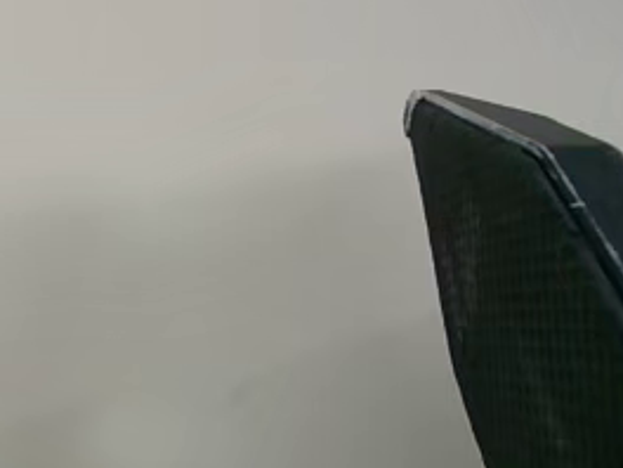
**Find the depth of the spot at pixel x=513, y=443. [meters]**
0.080 meters.

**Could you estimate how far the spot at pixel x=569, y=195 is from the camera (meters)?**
0.072 meters.

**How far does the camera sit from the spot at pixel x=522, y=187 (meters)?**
0.077 meters.

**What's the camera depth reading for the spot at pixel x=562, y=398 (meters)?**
0.072 meters.

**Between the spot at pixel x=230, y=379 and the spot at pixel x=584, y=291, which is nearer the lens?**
The spot at pixel x=584, y=291.

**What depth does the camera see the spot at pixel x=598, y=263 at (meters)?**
0.068 meters.

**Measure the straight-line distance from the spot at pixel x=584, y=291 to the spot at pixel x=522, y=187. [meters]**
0.011 meters.

